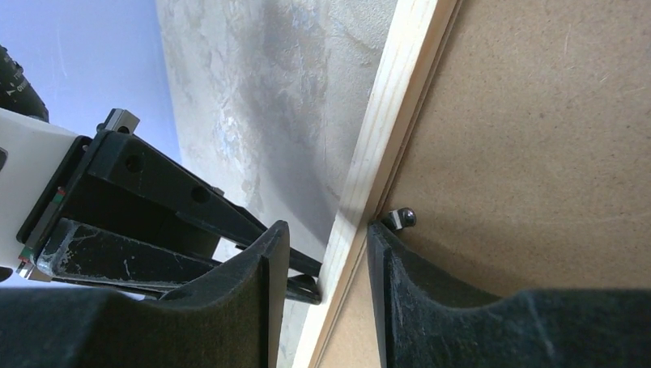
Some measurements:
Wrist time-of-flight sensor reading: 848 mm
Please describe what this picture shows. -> The picture shows two dark gripper fingers at the lower edge on either side of a light wooden strip bordering a brown board, with another black robotic gripper at the left and a mottled grey surface behind.
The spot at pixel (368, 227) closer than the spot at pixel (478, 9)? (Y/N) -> N
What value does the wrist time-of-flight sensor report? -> The wrist time-of-flight sensor reports 848 mm.
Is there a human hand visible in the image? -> No, there is not.
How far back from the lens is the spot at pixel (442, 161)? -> 11.4 centimeters
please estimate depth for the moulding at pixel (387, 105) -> 11.8 centimeters
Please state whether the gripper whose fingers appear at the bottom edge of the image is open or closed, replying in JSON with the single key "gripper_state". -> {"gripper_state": "open"}
